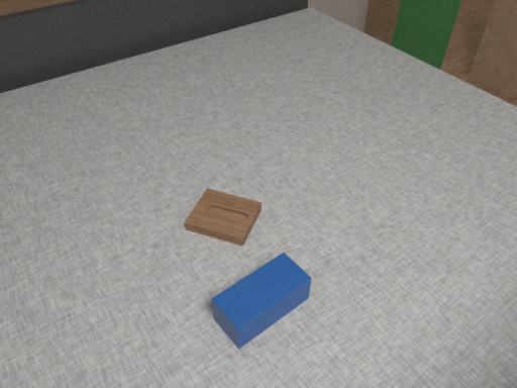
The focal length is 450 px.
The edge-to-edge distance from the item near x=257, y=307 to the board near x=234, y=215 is 5.9 cm.
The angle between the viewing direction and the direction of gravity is 47 degrees.
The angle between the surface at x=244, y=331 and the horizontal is 89 degrees.
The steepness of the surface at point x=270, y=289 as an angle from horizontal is 0 degrees.
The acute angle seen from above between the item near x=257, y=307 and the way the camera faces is 51 degrees.
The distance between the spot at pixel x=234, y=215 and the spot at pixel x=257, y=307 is 15.7 cm.
